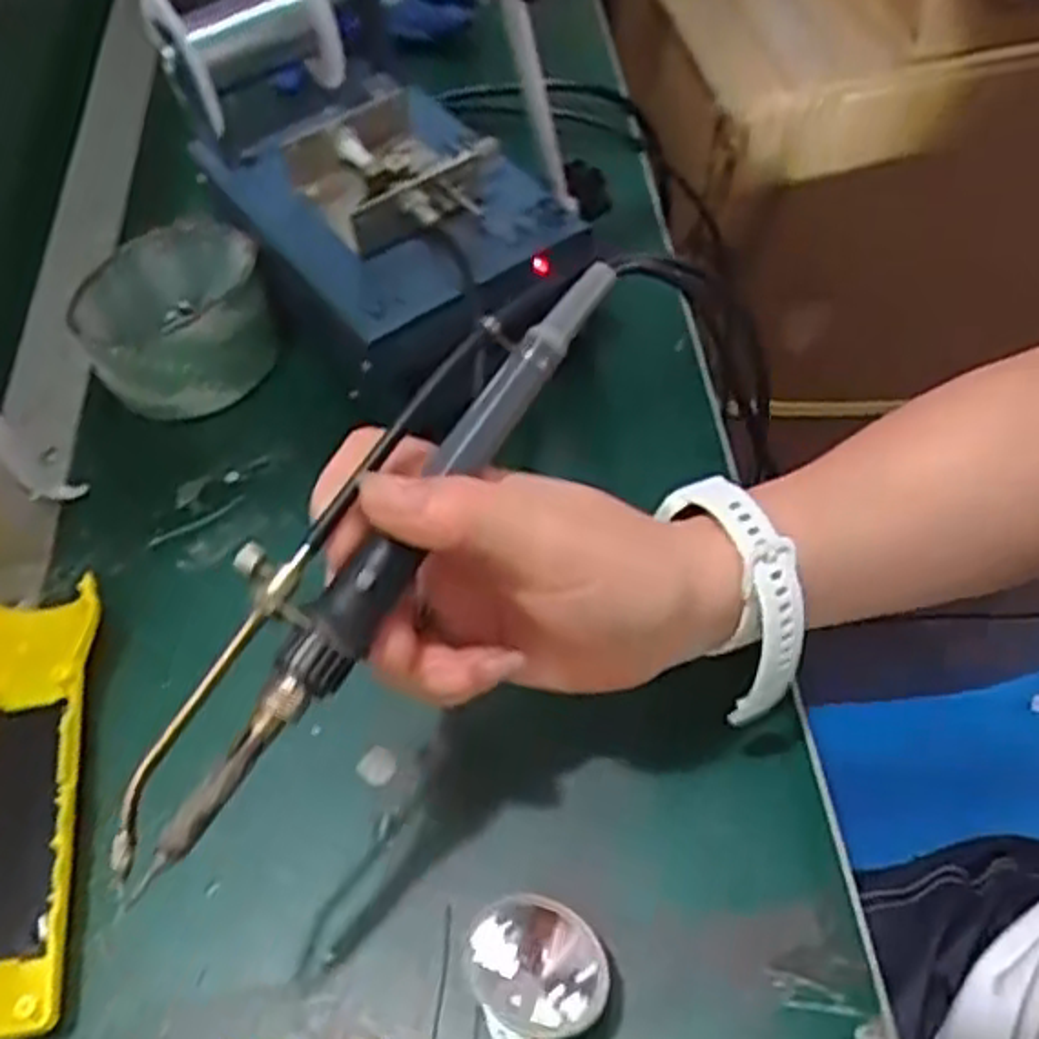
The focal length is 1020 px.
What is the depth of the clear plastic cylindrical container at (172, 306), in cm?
48.7
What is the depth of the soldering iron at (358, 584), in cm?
28.2
